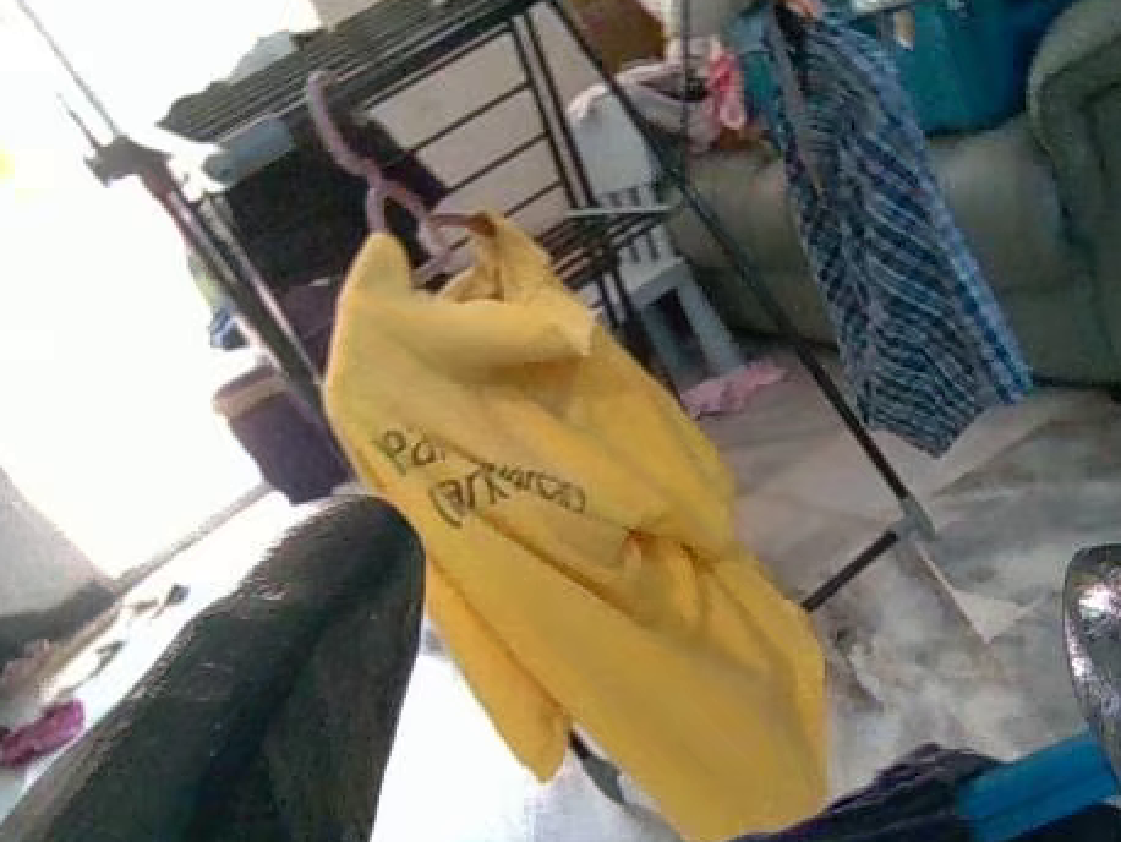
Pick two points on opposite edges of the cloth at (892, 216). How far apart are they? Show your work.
Real size ≈ 12.1 cm
Endpoints: (808, 254), (940, 195)
Apparent size = √((940 - 808)² + (254 - 195)²) = 145 px
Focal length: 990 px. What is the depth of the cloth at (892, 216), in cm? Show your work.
Distance from the camera = focal length · real size / apparent size = 990 · 12.1 / 145 = 82.6 cm
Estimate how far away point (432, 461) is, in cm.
62.3
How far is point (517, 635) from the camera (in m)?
0.66
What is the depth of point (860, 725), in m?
1.09
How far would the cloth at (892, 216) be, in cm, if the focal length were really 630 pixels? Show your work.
Distance from the camera = focal length · real size / apparent size = 630 · 12.1 / 145 = 52.6 cm
